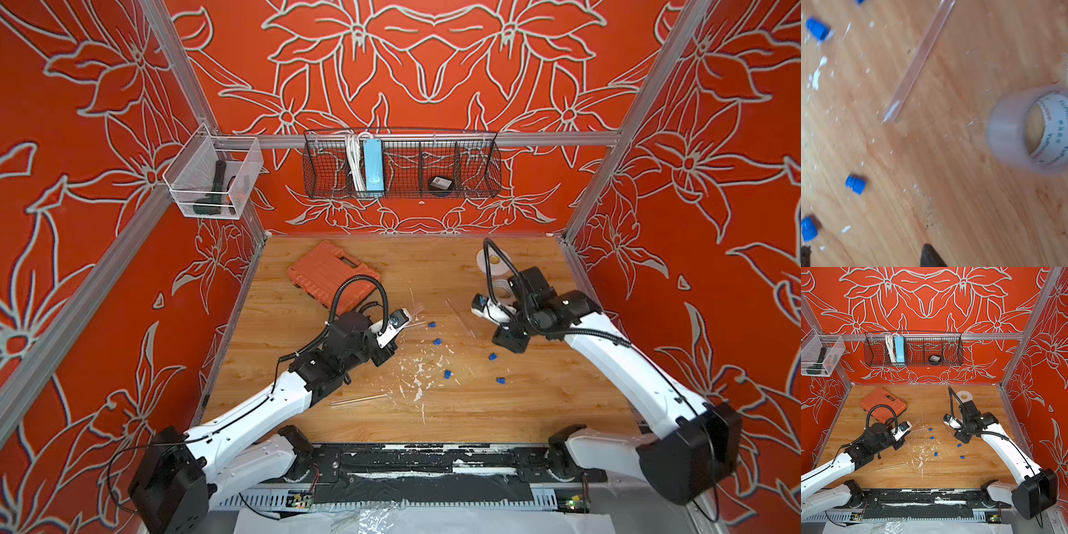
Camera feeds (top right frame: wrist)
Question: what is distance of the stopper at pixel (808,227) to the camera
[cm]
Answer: 20.3

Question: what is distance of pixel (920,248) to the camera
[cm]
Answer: 27.8

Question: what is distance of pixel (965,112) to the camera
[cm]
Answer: 29.2

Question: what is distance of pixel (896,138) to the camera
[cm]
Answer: 25.2

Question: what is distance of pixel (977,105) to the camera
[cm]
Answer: 29.9

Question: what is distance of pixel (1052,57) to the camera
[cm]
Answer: 34.6

